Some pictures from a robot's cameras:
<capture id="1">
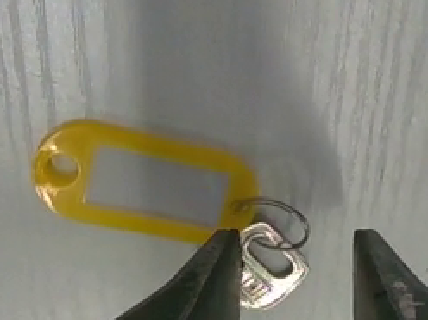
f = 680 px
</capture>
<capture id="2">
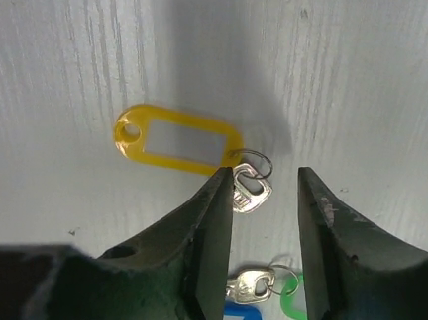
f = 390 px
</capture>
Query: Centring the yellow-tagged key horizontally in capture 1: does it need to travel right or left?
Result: Right.
